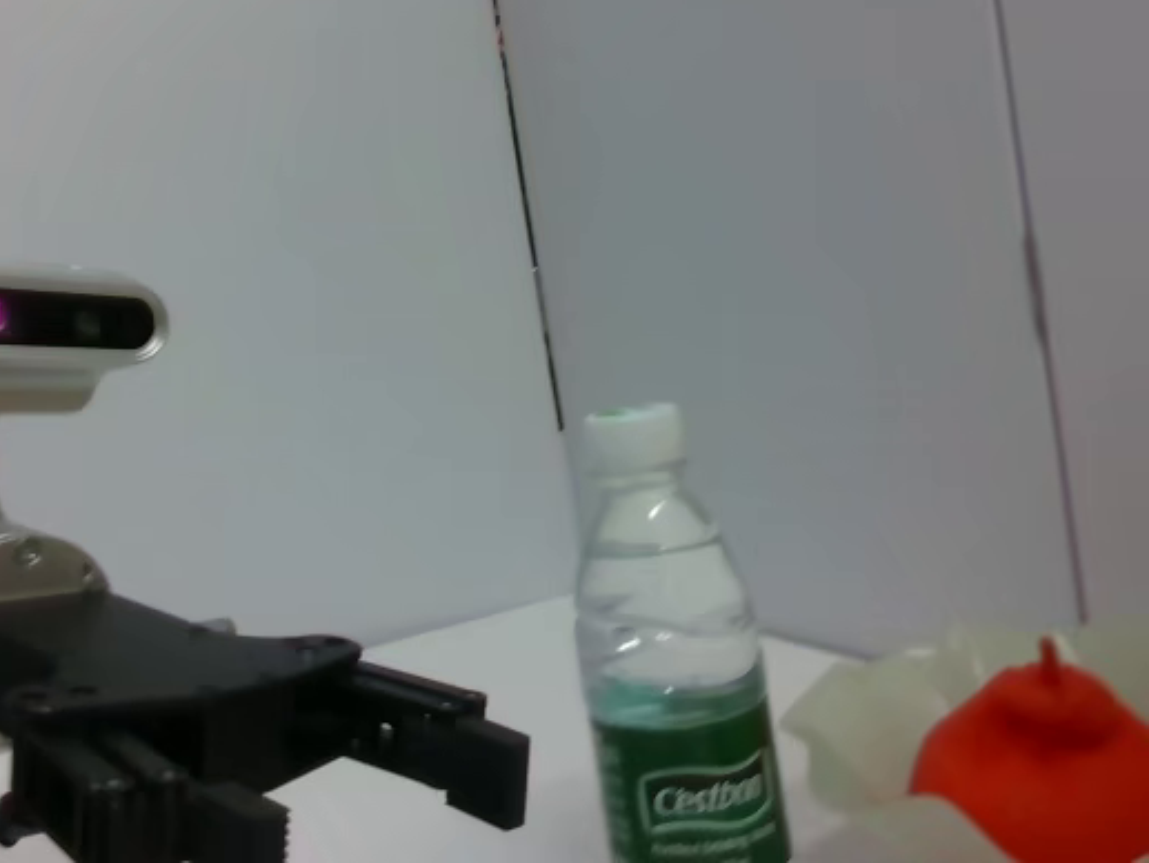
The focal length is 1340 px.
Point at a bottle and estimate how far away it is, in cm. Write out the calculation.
Position in the image: (678, 675)
Opposite edges: (577, 655), (755, 627)
Size in pixels = sqrt((755 - 577)^2 + (655 - 627)^2) = 180 px
Actual size: about 5.7 cm
Distance = focal length * actual size / size in pixels = 1340 * 5.7 / 180 = 42.4 cm
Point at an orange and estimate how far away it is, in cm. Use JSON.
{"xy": [1038, 757], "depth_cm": 42.6}
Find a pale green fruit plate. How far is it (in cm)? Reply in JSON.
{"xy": [881, 712], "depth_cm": 50.4}
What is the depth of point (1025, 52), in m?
0.559
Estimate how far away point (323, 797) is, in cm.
62.4
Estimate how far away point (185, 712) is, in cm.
27.2
